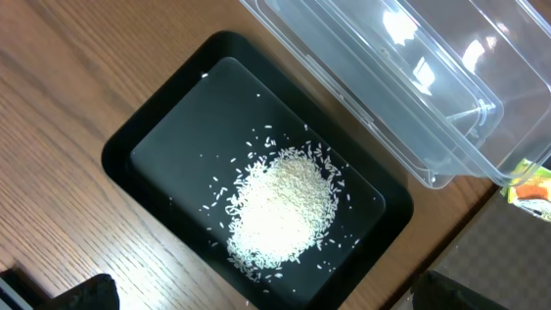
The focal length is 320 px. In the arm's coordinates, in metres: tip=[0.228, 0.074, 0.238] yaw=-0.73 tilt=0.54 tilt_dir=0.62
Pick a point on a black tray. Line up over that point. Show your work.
Black tray: at (227, 96)
Going straight down, the gripper lands at: (232, 223)
Offset right in the picture ≈ -0.008 m
Offset up in the picture ≈ 0.138 m
Picture right, in the arm's axes = (cos(yaw), sin(yaw)) = (cos(-0.73), sin(-0.73)) = (0.745, -0.667)
Picture up, in the arm's axes = (-sin(yaw), cos(yaw)) = (0.667, 0.745)
Move = offset right × picture right + offset up × picture up = -0.008 × (0.745, -0.667) + 0.138 × (0.667, 0.745) = (0.086, 0.108) m
Goal = tip + move = (0.228, 0.074) + (0.086, 0.108) = (0.314, 0.182) m
Length of the move = √(0.086² + 0.108²) = 0.138 m
Lined up already (within 0.02 m)? 0.138 ≥ 0.02, so no
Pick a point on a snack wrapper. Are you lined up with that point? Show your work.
Snack wrapper: at (542, 196)
Going straight down, the gripper lands at: (232, 223)
Offset right in the picture ≈ 0.352 m
Offset up in the picture ≈ 0.033 m
Picture right, in the arm's axes = (cos(yaw), sin(yaw)) = (cos(-0.73), sin(-0.73)) = (0.745, -0.667)
Picture up, in the arm's axes = (-sin(yaw), cos(yaw)) = (0.667, 0.745)
Move = offset right × picture right + offset up × picture up = 0.352 × (0.745, -0.667) + 0.033 × (0.667, 0.745) = (0.284, -0.210) m
Goal = tip + move = (0.228, 0.074) + (0.284, -0.210) = (0.512, -0.136) m
Length of the move = √(0.284² + (-0.210)²) = 0.353 m
Lined up (within 0.02 m)? 0.353 ≥ 0.02, so no
